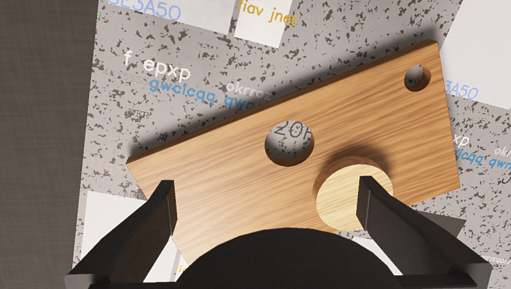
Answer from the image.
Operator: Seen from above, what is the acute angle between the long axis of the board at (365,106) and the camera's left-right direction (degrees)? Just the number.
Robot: 21
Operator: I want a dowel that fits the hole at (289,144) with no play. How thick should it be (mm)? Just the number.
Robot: 31
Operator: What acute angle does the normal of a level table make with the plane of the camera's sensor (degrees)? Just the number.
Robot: 65
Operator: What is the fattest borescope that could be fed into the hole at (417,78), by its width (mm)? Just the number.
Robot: 16
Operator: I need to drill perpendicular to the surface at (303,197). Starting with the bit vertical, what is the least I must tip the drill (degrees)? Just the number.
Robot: 0
